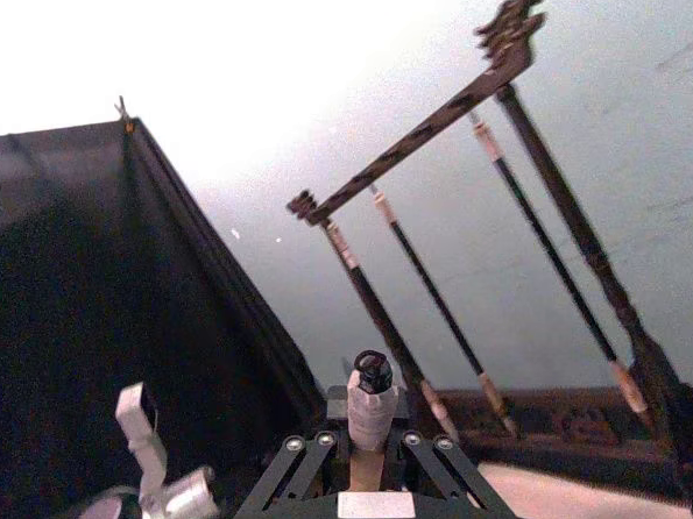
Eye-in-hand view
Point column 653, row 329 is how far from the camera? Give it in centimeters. 44.7 cm
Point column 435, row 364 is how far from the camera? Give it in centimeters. 75.0 cm
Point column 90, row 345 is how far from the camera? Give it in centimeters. 97.1 cm
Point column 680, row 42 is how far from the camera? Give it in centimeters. 32.6 cm
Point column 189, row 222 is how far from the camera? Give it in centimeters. 116.4 cm
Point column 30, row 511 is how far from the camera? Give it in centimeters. 84.2 cm
